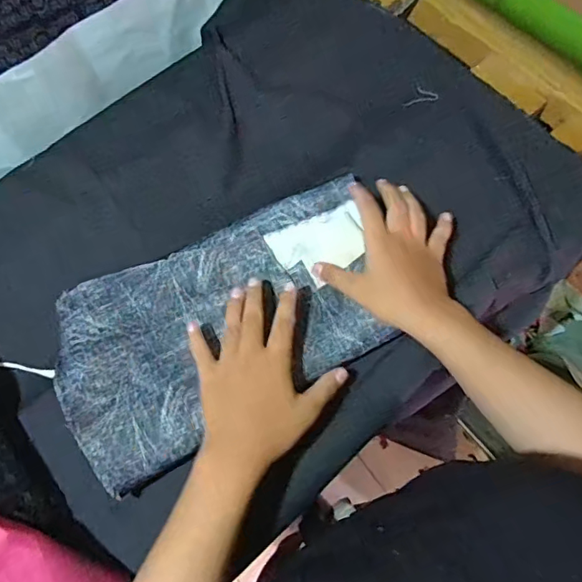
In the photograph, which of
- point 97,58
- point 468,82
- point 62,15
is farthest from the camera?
point 97,58

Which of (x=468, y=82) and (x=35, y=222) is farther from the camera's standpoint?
(x=468, y=82)

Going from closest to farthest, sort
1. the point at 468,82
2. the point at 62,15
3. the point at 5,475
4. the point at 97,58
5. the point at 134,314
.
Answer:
the point at 5,475, the point at 134,314, the point at 468,82, the point at 62,15, the point at 97,58

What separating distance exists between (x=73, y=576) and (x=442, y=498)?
286 millimetres

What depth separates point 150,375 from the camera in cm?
44.0

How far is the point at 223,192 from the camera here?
0.560m

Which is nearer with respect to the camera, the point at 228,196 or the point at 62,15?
the point at 228,196

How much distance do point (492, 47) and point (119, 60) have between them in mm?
534

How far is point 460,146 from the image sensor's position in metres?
0.529

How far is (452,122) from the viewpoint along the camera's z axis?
0.545 metres

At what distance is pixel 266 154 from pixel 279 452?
1.083 ft

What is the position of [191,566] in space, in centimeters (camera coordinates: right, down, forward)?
(-6.8, 18.6, 34.3)

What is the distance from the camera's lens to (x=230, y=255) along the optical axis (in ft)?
1.603

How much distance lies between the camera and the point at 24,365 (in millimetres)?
494

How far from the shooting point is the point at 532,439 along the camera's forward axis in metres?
0.388

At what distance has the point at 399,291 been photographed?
42.8 cm

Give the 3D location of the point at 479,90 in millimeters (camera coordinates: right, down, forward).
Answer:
(215, -230, 568)

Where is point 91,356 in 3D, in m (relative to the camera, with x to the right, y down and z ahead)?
(-0.181, 0.059, 0.446)

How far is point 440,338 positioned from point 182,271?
0.246 meters

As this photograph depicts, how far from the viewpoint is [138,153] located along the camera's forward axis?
0.552 m

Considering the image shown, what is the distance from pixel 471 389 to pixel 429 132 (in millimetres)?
282

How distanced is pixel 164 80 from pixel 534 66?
1.414ft

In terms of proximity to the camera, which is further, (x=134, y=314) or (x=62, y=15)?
(x=62, y=15)
